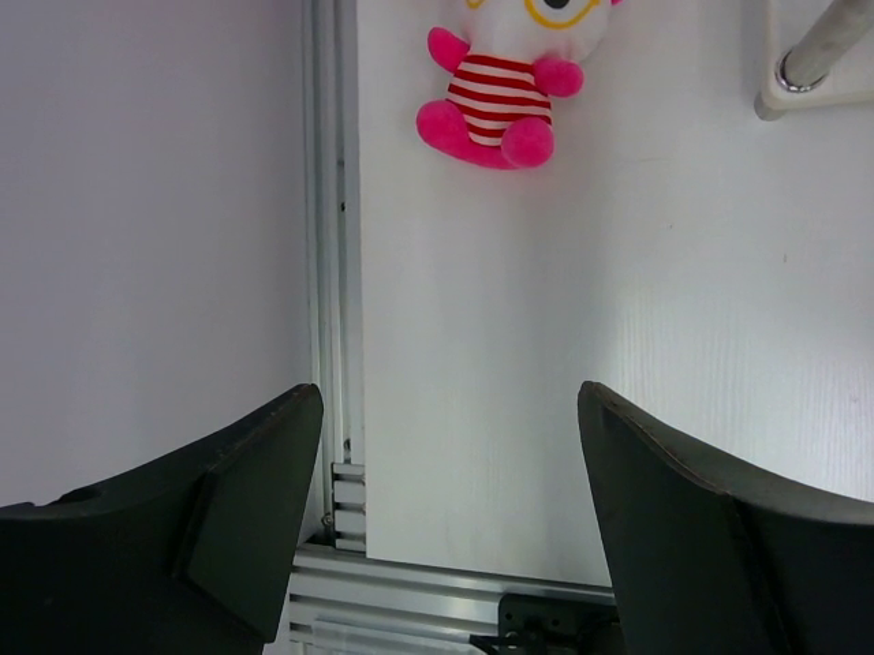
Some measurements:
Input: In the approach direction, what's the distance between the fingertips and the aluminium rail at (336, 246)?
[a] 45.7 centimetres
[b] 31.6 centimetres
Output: b
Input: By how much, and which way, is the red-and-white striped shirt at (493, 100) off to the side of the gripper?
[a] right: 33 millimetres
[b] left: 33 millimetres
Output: a
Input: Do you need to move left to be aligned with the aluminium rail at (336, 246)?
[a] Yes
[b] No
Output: a
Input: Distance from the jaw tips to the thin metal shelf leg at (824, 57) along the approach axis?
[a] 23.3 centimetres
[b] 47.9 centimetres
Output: a
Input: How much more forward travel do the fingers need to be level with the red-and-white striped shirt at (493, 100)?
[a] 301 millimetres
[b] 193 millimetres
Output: a
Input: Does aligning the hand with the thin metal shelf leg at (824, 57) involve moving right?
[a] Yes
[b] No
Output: a
